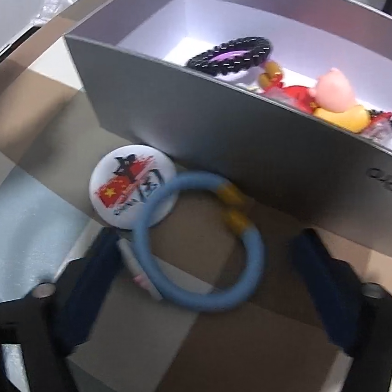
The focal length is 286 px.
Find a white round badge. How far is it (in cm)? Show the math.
Location: (123, 183)
Opposite edges: (99, 215), (154, 148)
Size in the image = sqrt((154 - 99)**2 + (215 - 148)**2) = 87 px
Actual size ~ 4.1 cm
Depth = focal length * actual size / size in the image = 286 * 4.1 / 87 = 13.5 cm
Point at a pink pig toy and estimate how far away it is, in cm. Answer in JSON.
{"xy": [335, 93], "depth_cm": 12.5}
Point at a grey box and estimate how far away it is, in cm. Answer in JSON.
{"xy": [248, 130], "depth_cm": 9.3}
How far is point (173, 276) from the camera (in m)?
0.111
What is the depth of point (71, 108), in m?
0.159
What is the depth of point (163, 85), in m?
0.096
